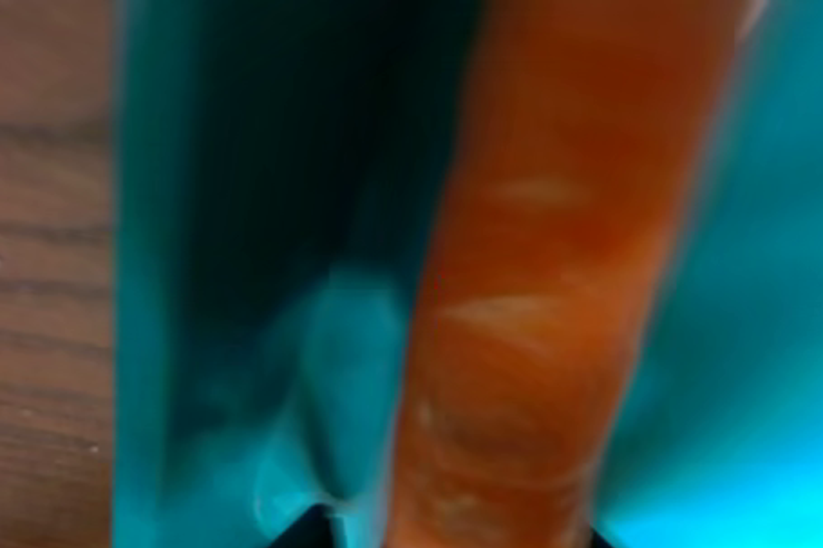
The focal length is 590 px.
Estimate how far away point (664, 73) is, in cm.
4.7
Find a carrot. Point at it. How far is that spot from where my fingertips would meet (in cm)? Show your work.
Where the fingertips would meet: pixel (441, 534), depth ≈ 9.5 cm
Carrot: pixel (498, 344), depth ≈ 6.1 cm
Forward = object depth − fingertip depth = 6.1 − 9.5 = -3.4 cm
Right of the fingertips ≈ 0.6 cm
Down from the fingertips ≈ -3.2 cm
Total distance = √(forward² + right² + down²) = √((-3.4)² + 0.6² + (-3.2)²) = 4.7 cm
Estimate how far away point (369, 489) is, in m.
0.092
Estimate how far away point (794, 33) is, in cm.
4.5
